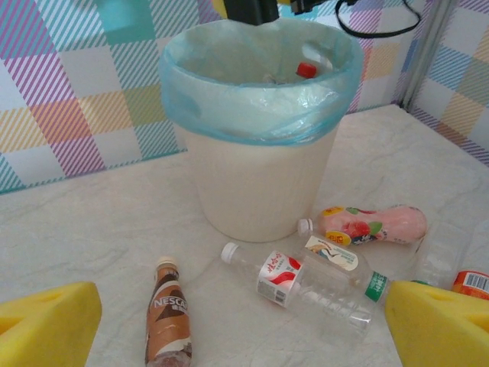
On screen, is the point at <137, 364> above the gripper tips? no
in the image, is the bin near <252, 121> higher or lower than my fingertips higher
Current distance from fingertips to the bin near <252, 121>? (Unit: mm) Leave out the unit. 256
